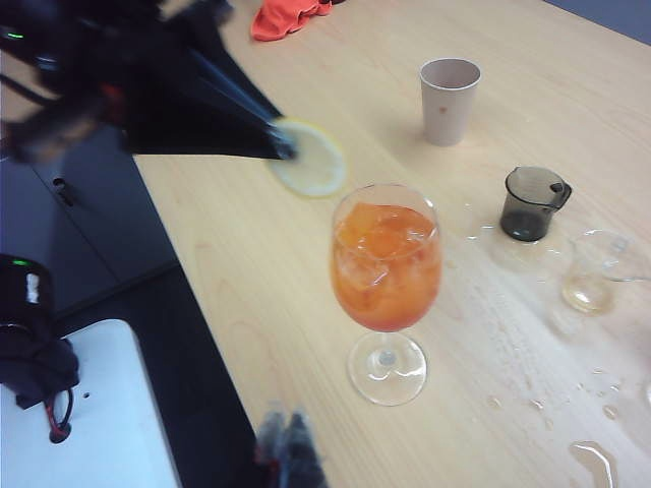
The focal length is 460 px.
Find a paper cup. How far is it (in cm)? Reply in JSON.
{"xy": [448, 100], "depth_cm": 57.0}
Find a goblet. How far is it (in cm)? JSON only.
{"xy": [386, 266], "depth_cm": 28.1}
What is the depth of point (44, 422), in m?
0.449
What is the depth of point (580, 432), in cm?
37.8
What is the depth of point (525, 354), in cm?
42.6
